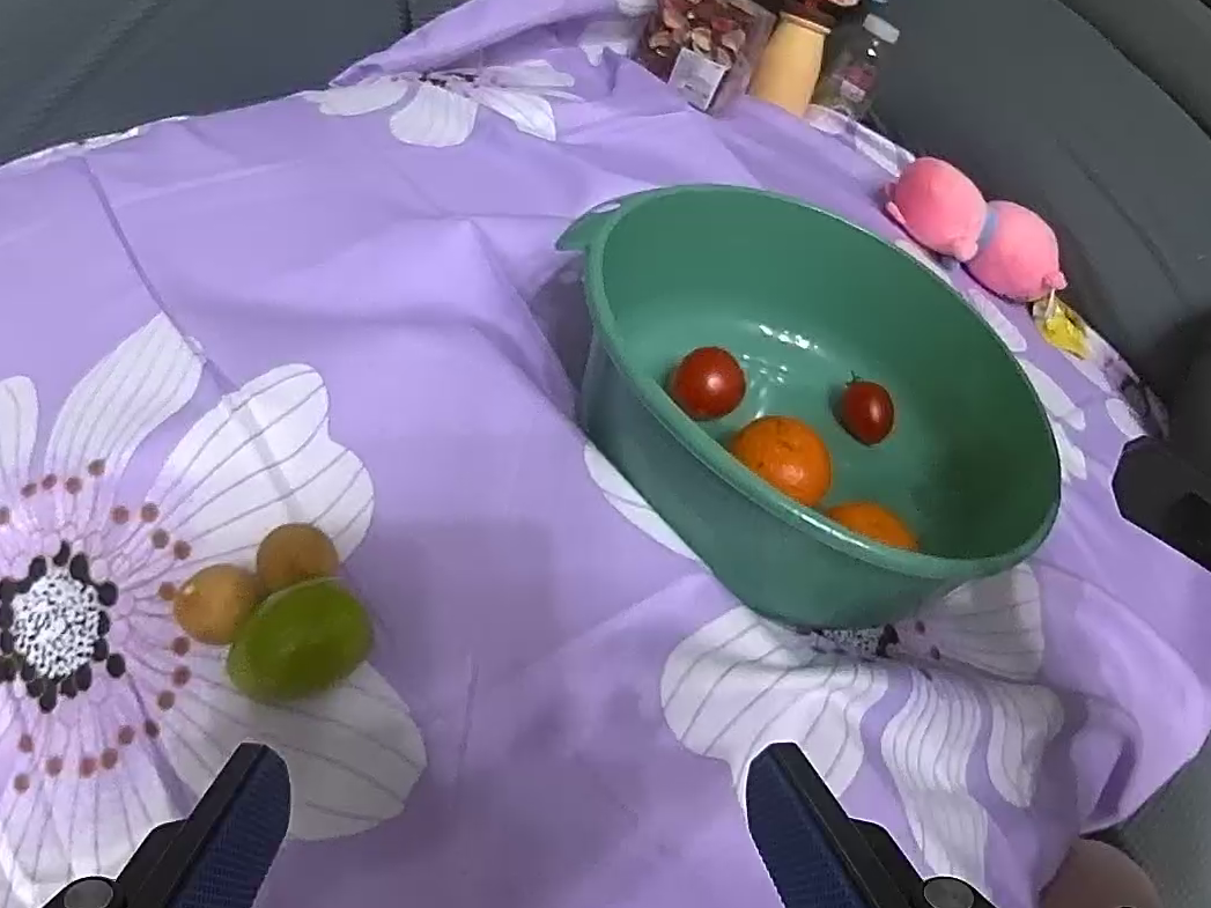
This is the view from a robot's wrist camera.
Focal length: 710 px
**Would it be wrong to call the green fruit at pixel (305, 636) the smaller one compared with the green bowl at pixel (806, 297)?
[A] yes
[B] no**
[B]

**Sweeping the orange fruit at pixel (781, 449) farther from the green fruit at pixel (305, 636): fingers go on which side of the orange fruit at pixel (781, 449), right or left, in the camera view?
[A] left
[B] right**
[A]

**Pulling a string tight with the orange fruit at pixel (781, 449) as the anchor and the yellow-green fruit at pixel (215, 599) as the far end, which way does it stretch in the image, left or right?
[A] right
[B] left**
[B]

